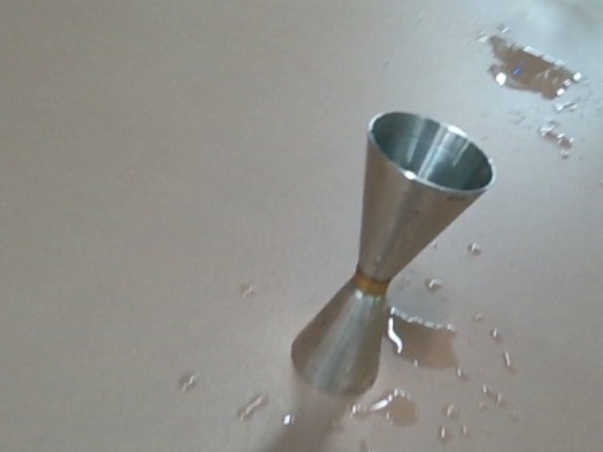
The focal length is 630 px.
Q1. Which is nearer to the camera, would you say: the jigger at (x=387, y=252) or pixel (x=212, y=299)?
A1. the jigger at (x=387, y=252)

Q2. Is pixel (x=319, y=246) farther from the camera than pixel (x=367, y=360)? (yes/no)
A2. yes

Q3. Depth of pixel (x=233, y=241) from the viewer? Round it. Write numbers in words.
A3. thirteen inches

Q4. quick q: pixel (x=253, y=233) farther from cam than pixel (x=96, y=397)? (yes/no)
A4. yes

